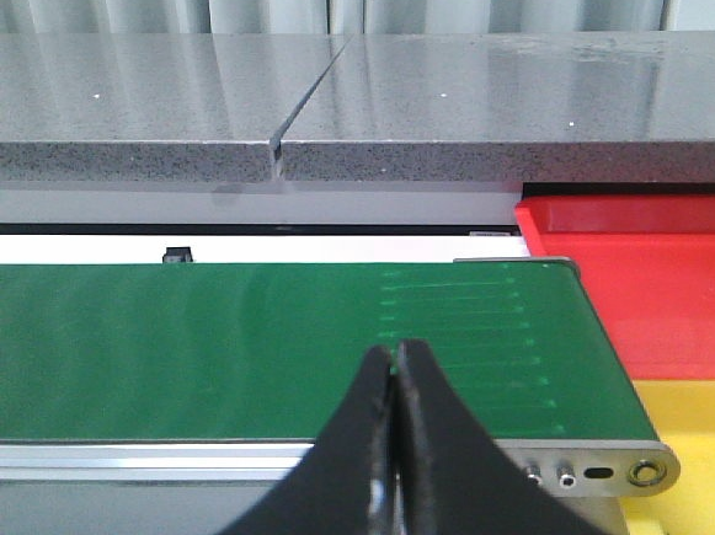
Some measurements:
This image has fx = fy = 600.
- What advance is still needed to bring the fingertips level with the red tray located at (x=684, y=273)?
- ~35.6 centimetres
- need to line the fingers up with the red tray located at (x=684, y=273), which way, left or right?
- right
